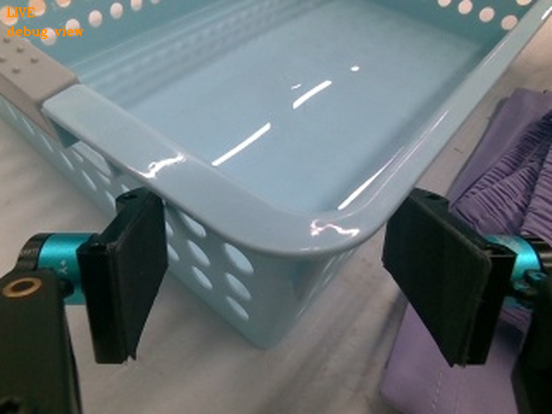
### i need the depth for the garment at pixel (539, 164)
17.1 cm

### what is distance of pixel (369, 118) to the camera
21.5 cm

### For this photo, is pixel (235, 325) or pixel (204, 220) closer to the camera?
pixel (204, 220)

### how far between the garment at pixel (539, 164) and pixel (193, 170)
16.3 cm

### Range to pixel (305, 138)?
19.9 cm

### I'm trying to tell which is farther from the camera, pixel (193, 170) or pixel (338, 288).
pixel (338, 288)

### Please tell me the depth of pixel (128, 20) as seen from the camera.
22.5 cm

